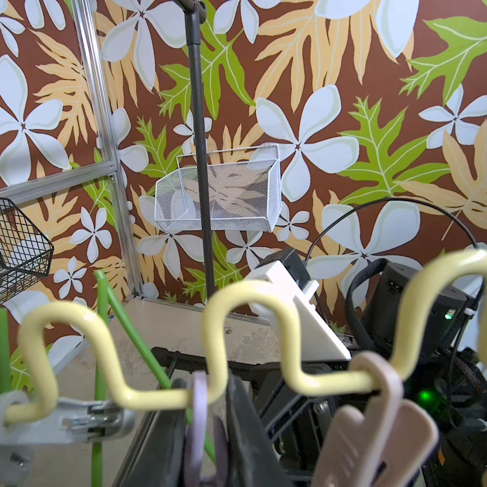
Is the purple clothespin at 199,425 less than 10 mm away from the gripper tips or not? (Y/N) N
